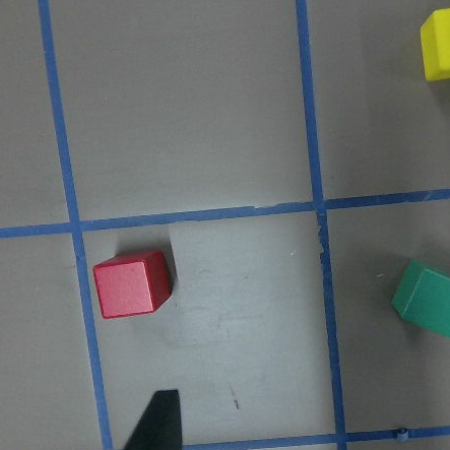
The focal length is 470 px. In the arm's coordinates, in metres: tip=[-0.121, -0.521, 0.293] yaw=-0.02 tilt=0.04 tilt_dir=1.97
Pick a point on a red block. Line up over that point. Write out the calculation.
Red block: pixel (133, 284)
Where the gripper would land: (304, 263)
Error right in the image ≈ -0.152 m
Error up in the image ≈ -0.009 m
Image right, in the arm's axes = (cos(yaw), sin(yaw)) = (cos(-0.02), sin(-0.02)) = (1.000, -0.020)
Image up, in the arm's axes = (-sin(yaw), cos(yaw)) = (0.020, 1.000)
Move = error right · image right + error up · image up = -0.152 · (1.000, -0.020) + (-0.009) · (0.020, 1.000) = (-0.152, -0.006) m
Goal = tip + move = (-0.121, -0.521) + (-0.152, -0.006) = (-0.273, -0.527) m
Distance to move = √((-0.152)² + (-0.006)²) = 0.152 m
Already lined up (within 0.02 m)? 0.152 ≥ 0.02, so no
